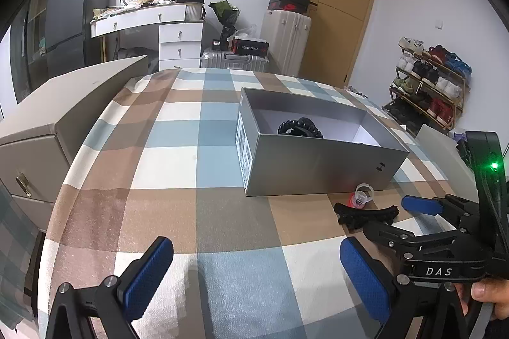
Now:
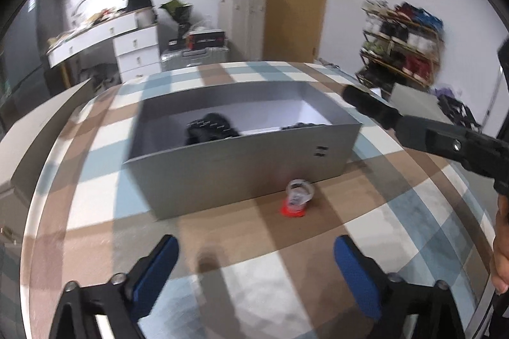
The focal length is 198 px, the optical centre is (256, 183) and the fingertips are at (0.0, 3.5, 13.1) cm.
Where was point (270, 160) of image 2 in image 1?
[349, 164]
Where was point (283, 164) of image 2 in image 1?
[355, 170]
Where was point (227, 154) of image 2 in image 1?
[322, 151]
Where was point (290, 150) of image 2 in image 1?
[364, 160]
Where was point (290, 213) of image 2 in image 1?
[354, 209]
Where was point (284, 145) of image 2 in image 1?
[360, 155]
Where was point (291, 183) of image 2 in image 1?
[360, 185]
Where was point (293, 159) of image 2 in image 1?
[362, 168]
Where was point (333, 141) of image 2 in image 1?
[389, 161]
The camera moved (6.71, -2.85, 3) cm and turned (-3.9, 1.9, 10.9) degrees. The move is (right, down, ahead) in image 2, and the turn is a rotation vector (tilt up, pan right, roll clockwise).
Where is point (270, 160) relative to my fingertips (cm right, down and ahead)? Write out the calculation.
Same point in image 1: (349, 164)
Lens distortion: too large to triangulate
Depth ≈ 13.9 cm
Right of the camera = (x - centre x) × depth / focal length = (270 - 256) × 13.9 / 198 = 1.0 cm
Down from the camera = (y - centre y) × depth / focal length = (160 - 183) × 13.9 / 198 = -1.6 cm
From the fingertips = (right, down, depth) - fingertips = (1.0, -1.6, 13.9) - (0.0, 3.5, 13.1) = (1.0, -5.1, 0.8) cm
Would the fingertips close on that exact spot? no
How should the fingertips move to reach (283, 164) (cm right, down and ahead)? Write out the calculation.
Same point in image 1: (355, 170)
Lens distortion: too large to triangulate
Depth ≈ 14.7 cm
Right of the camera = (x - centre x) × depth / focal length = (283 - 256) × 14.7 / 198 = 2.0 cm
Down from the camera = (y - centre y) × depth / focal length = (164 - 183) × 14.7 / 198 = -1.4 cm
From the fingertips = (right, down, depth) - fingertips = (2.0, -1.4, 14.7) - (0.0, 3.5, 13.1) = (2.0, -4.9, 1.6) cm
Would the fingertips close on that exact spot? no
